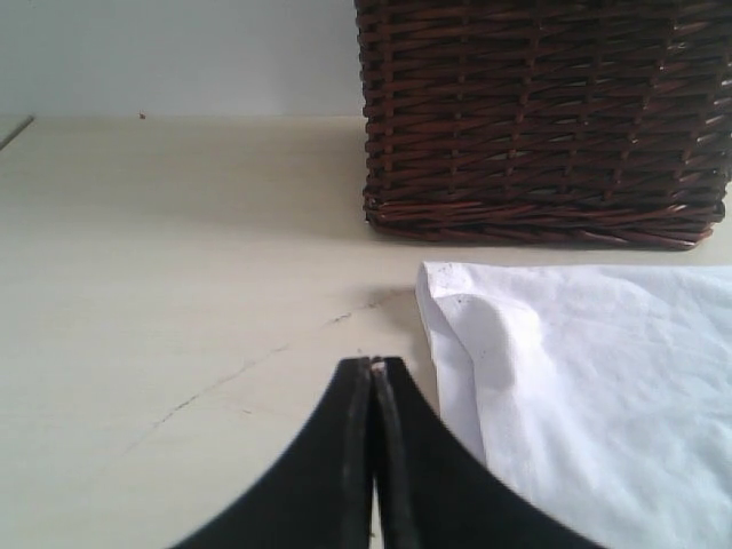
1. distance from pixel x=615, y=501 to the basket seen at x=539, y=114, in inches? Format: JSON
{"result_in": 9.6}
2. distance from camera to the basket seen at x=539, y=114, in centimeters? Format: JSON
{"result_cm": 38.9}
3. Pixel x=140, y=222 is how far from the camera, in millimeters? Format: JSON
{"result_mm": 480}
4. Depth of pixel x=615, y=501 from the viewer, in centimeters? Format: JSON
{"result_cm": 27.5}
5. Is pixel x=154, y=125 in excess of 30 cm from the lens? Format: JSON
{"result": true}
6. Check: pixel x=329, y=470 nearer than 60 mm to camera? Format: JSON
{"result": false}
